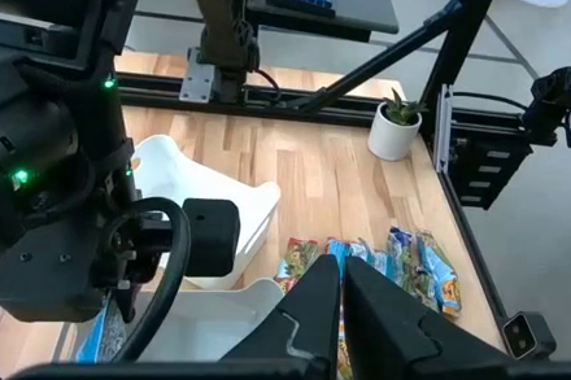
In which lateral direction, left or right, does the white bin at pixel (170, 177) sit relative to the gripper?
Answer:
left
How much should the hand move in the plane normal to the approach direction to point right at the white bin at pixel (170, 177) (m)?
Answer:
0.173 m to the left, 0.095 m down
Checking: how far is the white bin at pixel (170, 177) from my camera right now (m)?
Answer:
0.517 m
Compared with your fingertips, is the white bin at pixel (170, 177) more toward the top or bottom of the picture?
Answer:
top
